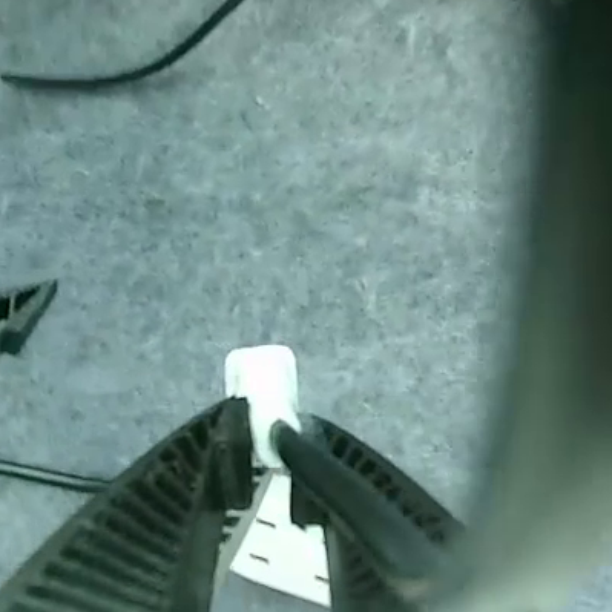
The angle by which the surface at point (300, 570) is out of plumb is 87 degrees.
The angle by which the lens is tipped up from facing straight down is 14 degrees.
